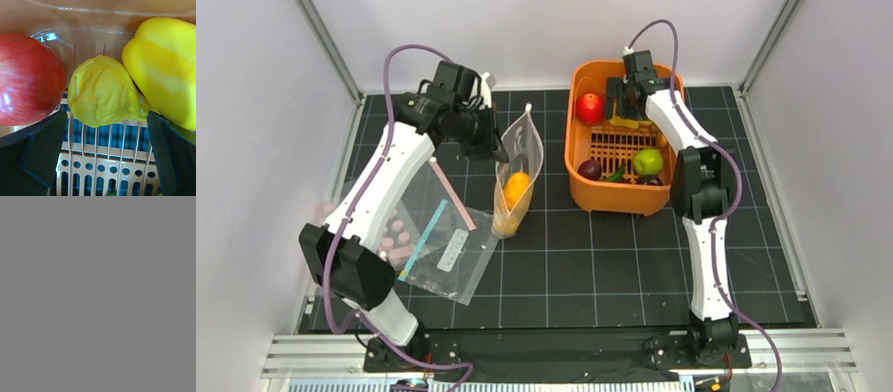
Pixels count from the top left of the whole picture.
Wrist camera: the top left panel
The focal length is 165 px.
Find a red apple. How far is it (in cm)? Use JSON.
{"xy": [16, 78], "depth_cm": 11.9}
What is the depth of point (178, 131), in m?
0.095
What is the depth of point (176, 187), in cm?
8.5
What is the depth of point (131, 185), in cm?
21.0
